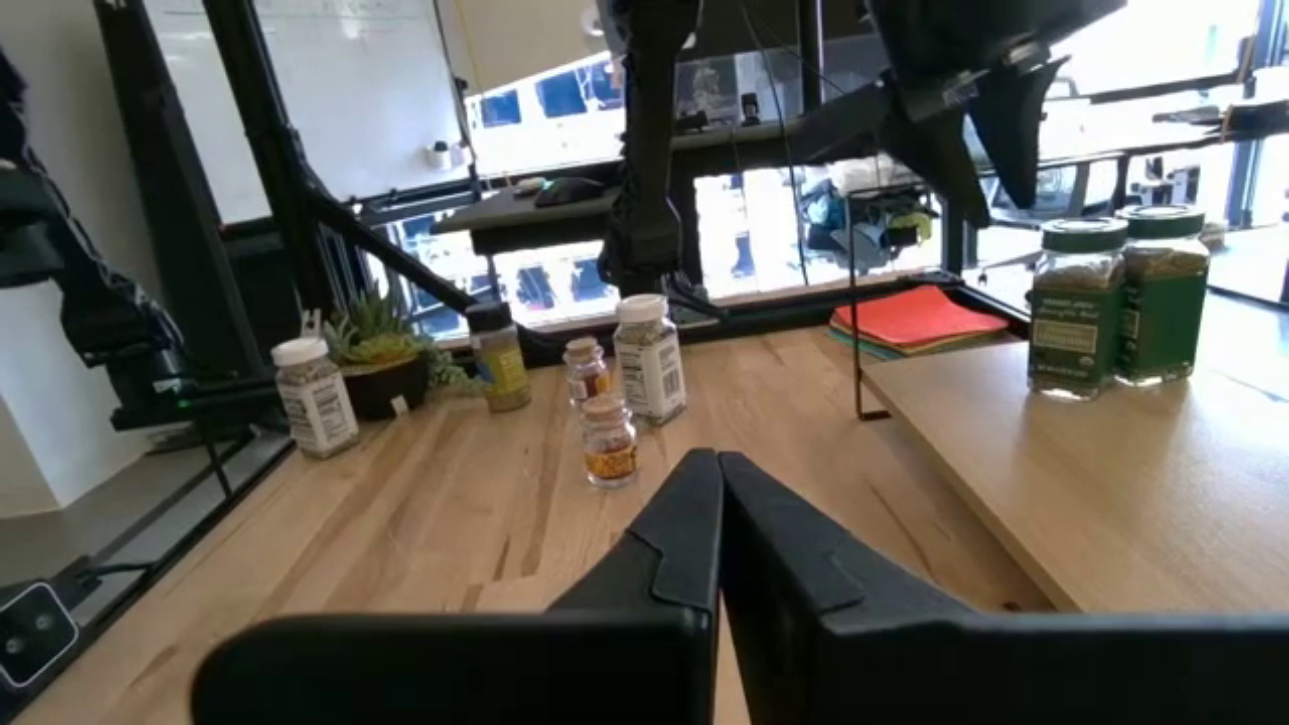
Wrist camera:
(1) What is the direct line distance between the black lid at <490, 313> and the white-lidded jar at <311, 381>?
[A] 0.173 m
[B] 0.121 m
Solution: [A] 0.173 m
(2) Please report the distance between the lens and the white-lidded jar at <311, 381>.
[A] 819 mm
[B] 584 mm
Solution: [B] 584 mm
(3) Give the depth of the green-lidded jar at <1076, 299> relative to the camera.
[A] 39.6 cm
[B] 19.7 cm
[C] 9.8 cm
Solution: [A] 39.6 cm
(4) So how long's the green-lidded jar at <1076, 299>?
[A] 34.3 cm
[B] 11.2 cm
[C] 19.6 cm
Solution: [B] 11.2 cm
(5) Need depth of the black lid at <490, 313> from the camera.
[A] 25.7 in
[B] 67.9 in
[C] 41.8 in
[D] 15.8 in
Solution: [A] 25.7 in
